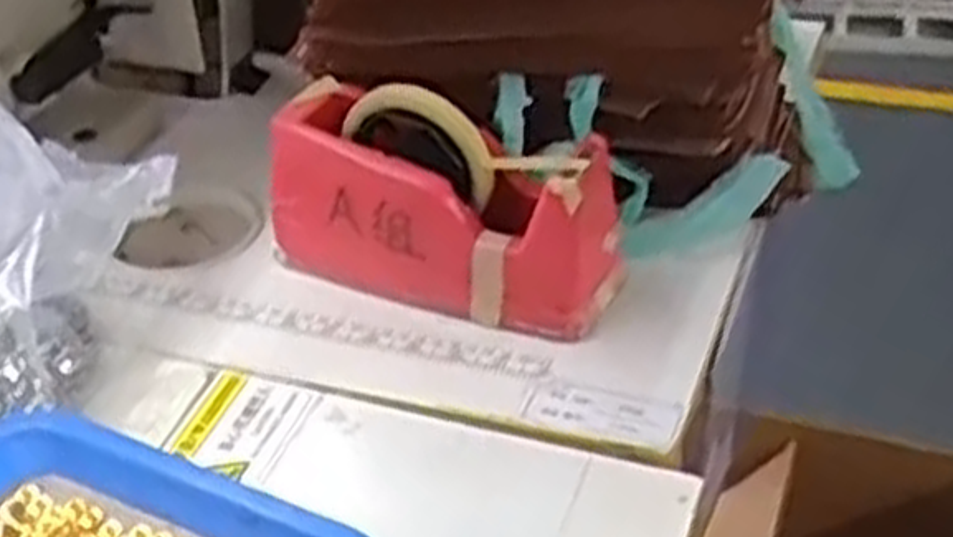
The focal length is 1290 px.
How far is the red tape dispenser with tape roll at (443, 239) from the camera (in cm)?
74.6
